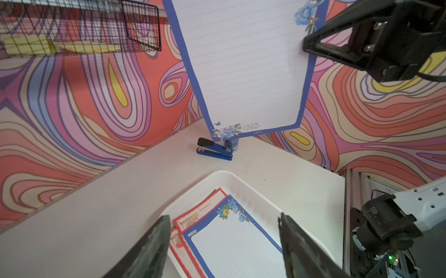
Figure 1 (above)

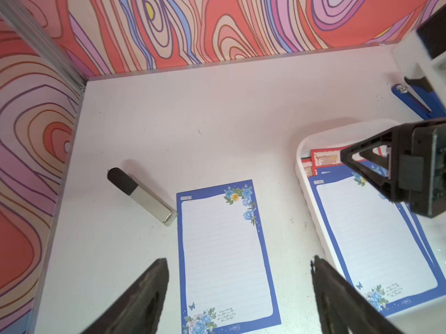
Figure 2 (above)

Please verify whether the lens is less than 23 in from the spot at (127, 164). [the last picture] Yes.
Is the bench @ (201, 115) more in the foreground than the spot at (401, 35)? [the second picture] Yes.
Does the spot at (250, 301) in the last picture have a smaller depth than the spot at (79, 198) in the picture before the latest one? Yes.
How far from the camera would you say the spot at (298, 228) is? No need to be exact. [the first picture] Approx. 3 in.
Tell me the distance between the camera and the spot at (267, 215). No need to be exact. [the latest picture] Approx. 15 in.
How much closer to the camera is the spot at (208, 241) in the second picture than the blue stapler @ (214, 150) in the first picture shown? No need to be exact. 10 in.
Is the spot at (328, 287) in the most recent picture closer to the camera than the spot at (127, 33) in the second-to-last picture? Yes.
